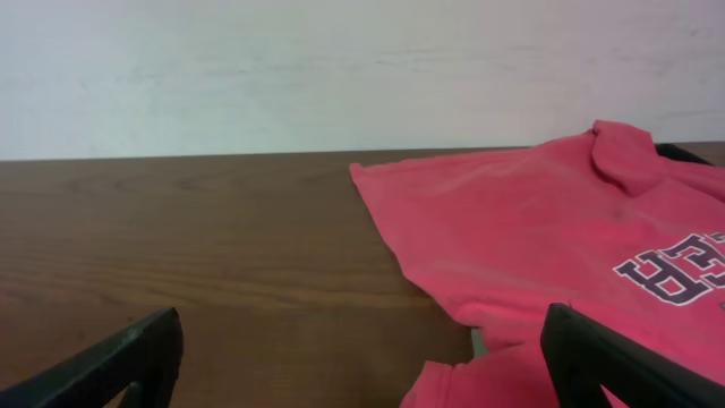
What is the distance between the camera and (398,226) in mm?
427

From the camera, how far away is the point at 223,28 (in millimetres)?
542

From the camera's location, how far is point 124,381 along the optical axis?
0.241ft

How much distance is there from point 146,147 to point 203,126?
0.12 metres

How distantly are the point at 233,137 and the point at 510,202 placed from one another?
453mm

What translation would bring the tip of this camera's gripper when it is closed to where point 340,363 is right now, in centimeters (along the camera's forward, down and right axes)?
(18.5, 8.8, -1.4)

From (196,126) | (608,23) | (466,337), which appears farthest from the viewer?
(196,126)

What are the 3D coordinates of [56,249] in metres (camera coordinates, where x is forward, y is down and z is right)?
(0.429, 0.056, -0.357)

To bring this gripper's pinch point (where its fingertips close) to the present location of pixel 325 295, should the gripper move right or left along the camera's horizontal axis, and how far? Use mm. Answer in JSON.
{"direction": "left", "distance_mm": 31}

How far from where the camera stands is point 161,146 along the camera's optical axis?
2.138 ft

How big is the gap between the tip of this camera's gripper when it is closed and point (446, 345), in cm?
21.9

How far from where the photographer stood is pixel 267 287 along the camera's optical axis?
1.166 ft

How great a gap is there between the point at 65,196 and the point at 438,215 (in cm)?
54.7

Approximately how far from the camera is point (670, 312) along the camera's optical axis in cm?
27.0

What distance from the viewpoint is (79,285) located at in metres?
0.37

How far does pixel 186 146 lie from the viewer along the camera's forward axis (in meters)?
0.65

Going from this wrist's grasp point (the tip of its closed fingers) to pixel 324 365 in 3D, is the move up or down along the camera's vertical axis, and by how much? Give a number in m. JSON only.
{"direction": "down", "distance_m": 0.089}

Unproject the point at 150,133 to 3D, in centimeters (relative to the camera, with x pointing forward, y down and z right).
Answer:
(64.1, -12.1, -36.7)

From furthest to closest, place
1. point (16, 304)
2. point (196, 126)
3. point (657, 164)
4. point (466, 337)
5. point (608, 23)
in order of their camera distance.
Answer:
point (196, 126) → point (608, 23) → point (657, 164) → point (16, 304) → point (466, 337)

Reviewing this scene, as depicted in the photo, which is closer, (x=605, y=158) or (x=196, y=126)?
(x=605, y=158)

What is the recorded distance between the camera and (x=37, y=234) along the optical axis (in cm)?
46.1

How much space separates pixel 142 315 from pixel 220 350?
95 millimetres

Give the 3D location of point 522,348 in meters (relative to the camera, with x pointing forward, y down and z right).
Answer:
(0.255, 0.102, 0.114)

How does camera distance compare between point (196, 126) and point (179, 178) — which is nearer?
point (179, 178)

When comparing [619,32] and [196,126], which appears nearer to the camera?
[619,32]

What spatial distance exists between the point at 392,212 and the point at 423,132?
0.20 m

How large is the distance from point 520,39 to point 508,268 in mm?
348
